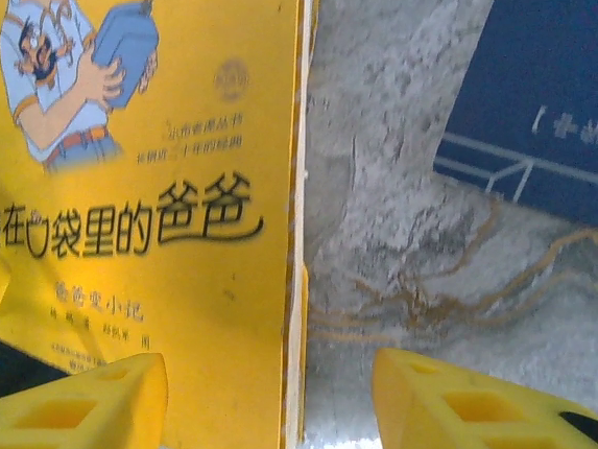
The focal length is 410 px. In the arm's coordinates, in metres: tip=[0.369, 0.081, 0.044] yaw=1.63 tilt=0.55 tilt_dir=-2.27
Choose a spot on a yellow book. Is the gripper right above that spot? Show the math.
Yellow book: pixel (125, 101)
Where the gripper would land: (283, 356)
Offset right in the image ≈ -0.047 m
Offset up in the image ≈ 0.067 m
Image right, in the arm's axes = (cos(yaw), sin(yaw)) = (cos(1.63), sin(1.63)) = (-0.059, 0.998)
Image up, in the arm's axes = (-sin(yaw), cos(yaw)) = (-0.998, -0.059)
Move = offset right × image right + offset up × image up = -0.047 × (-0.059, 0.998) + 0.067 × (-0.998, -0.059) = (-0.064, -0.051) m
New position = tip + move = (0.369, 0.081) + (-0.064, -0.051) = (0.305, 0.030) m
Length of the move = √((-0.064)² + (-0.051)²) = 0.082 m
Lined up (within 0.02 m)? 0.082 ≥ 0.02, so no
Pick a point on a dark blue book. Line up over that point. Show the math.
Dark blue book: pixel (520, 138)
Where the gripper would land: (283, 356)
Offset right in the image ≈ 0.052 m
Offset up in the image ≈ 0.052 m
Image right, in the arm's axes = (cos(yaw), sin(yaw)) = (cos(1.63), sin(1.63)) = (-0.059, 0.998)
Image up, in the arm's axes = (-sin(yaw), cos(yaw)) = (-0.998, -0.059)
Move = offset right × image right + offset up × image up = 0.052 × (-0.059, 0.998) + 0.052 × (-0.998, -0.059) = (-0.055, 0.049) m
New position = tip + move = (0.369, 0.081) + (-0.055, 0.049) = (0.314, 0.130) m
Length of the move = √((-0.055)² + 0.049²) = 0.074 m
Lined up before moving (within 0.02 m)? 0.074 ≥ 0.02, so no
